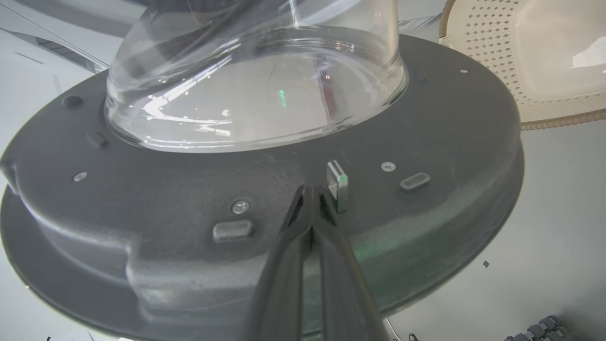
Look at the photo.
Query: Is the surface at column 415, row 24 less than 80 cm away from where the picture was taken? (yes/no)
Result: Yes.
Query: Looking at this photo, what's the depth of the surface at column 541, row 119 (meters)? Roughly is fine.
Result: 0.34 m.
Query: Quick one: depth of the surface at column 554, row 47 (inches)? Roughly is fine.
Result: 13 in.
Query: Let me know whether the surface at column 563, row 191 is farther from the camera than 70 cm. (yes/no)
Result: No.
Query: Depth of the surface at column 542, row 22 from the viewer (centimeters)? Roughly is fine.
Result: 32 cm.
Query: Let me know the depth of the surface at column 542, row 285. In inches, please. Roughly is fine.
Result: 16 in.
